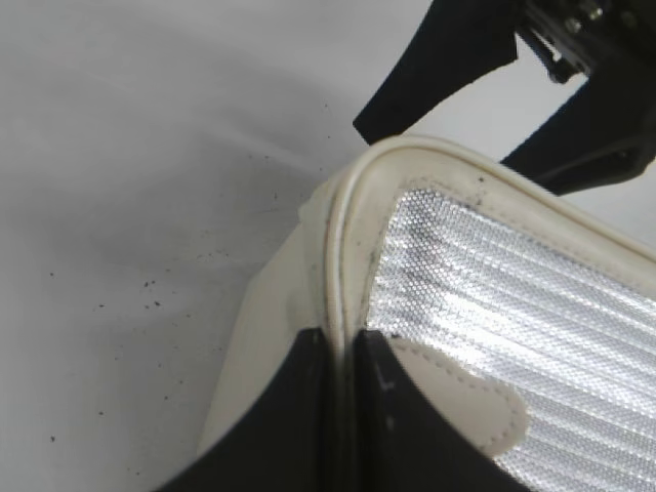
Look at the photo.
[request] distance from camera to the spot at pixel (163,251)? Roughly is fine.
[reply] 0.25 m.
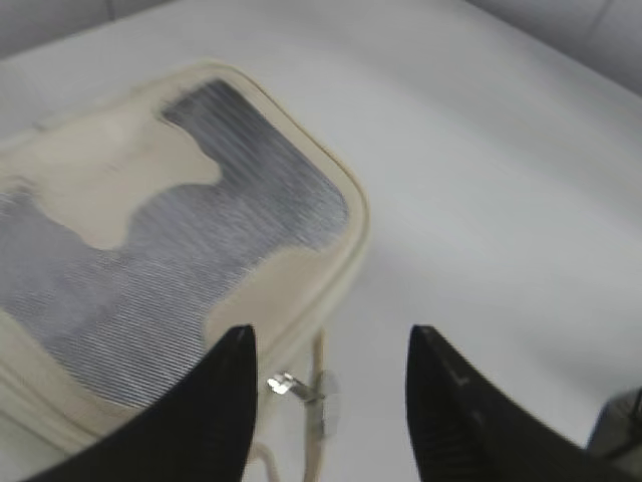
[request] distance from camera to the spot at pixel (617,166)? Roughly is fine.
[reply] 0.50 m.
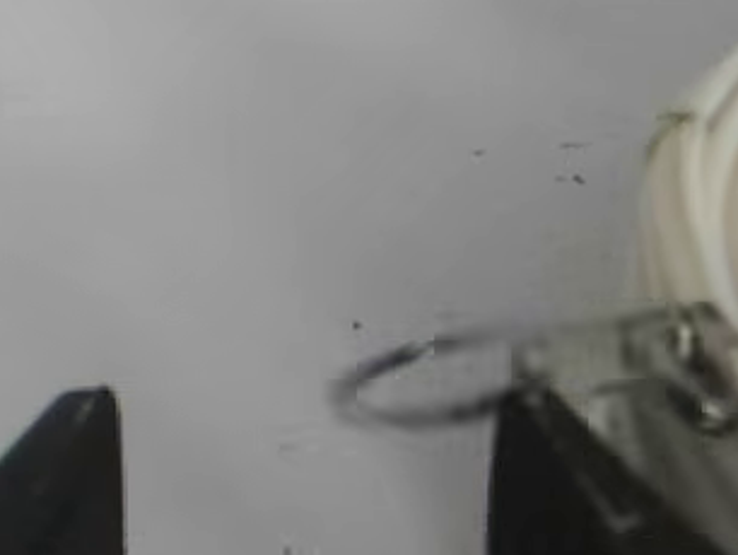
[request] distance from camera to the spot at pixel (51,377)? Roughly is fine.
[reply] 0.26 m.
